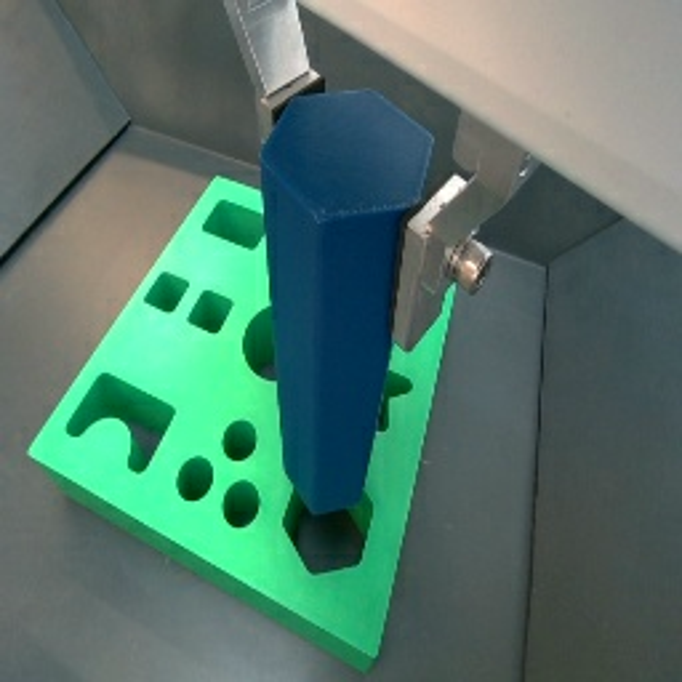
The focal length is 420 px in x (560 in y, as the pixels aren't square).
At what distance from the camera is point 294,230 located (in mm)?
121

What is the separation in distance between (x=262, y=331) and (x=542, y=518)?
0.747ft

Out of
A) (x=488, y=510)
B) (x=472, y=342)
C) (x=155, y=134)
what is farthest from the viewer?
(x=155, y=134)

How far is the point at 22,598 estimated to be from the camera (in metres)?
0.264

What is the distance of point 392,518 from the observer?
0.245 m

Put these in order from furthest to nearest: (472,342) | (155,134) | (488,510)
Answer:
(155,134), (472,342), (488,510)

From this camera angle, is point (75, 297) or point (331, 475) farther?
point (75, 297)

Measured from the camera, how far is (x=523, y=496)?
305mm

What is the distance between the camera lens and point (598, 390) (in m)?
0.303

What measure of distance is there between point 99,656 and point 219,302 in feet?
0.625

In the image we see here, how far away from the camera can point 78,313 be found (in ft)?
1.213

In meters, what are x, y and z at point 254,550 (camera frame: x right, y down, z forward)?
(-0.045, 0.089, 0.234)

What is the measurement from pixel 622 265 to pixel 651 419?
0.393ft

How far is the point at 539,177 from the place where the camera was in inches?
14.90

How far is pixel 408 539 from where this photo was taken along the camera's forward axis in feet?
0.946

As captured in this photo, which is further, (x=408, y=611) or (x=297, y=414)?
(x=408, y=611)

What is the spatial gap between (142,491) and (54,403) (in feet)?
0.454

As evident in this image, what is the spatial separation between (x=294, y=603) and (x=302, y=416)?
0.310ft

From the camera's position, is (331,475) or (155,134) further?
(155,134)

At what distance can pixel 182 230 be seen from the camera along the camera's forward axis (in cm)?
35.2

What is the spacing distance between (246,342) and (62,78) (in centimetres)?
35.3

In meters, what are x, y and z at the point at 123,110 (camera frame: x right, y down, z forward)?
(-0.253, -0.209, 0.498)

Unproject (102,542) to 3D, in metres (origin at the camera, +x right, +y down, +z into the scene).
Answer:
(-0.157, 0.103, 0.281)
